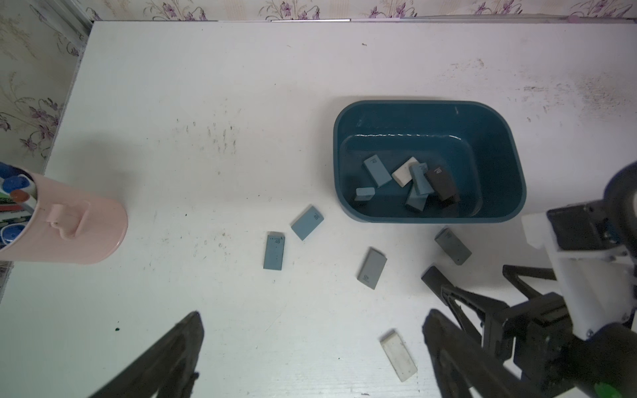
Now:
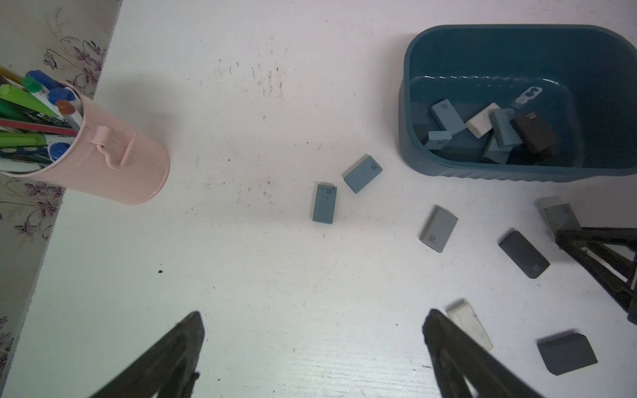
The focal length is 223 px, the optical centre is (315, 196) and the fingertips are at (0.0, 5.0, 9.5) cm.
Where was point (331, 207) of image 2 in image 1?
[280, 255]
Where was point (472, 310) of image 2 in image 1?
[400, 339]
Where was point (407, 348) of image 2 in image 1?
[348, 379]
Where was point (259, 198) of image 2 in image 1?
[215, 249]
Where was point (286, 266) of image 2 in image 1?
[239, 313]
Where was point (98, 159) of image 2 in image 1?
[52, 234]
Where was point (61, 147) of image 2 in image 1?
[15, 230]
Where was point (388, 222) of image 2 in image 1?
[330, 265]
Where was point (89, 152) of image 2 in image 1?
[43, 230]
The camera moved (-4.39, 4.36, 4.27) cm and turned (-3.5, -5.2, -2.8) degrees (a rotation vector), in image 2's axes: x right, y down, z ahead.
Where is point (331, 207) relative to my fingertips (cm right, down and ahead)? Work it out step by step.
Same point in image 1: (280, 255)
Lens distortion: small
Without the rotation = (280, 255) rotated by (3.5, 5.2, 2.8) degrees = (298, 239)
Parallax in x = 298 − 331 = -33 px
Pixels from centre = 298 − 315 = -17 px
Depth = (focal length × move right − pixels from centre × move ahead) / parallax = (223 × (-4.39) − (-17) × 4.27) / (-33) = (-978.97 − (-72.59)) / (-33) = -906.38 / (-33) = 27.5 cm
Right of the camera = (x − centre x) × depth / focal length = (331 − 315) × 27.5 / 223 = 2.0 cm
Down from the camera = (y − centre y) × depth / focal length = (207 − 196) × 27.5 / 223 = 1.4 cm
Offset = (right, down, depth) − fingertips = (2.0, 1.4, 27.5) − (0.0, 5.0, 9.5) = (2.0, -3.6, 18.0) cm
Is that point where the fingertips would close? no
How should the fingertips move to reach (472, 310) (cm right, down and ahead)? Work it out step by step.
Same point in image 1: (400, 339)
Lens distortion: small
Without the rotation = (400, 339) rotated by (3.5, 5.2, 2.8) degrees = (413, 330)
Parallax in x = 413 − 472 = -59 px
Pixels from centre = 413 − 315 = 98 px
Depth = (focal length × move right − pixels from centre × move ahead) / parallax = (223 × (-4.39) − 98 × 4.27) / (-59) = (-978.97 − 418.46) / (-59) = -1397.43 / (-59) = 23.7 cm
Right of the camera ≈ 16.7 cm
Down from the camera ≈ 11.4 cm
Offset = (right, down, depth) − fingertips = (16.7, 11.4, 23.7) − (0.0, 5.0, 9.5) = (16.7, 6.4, 14.2) cm
Is that point where the fingertips would close? no
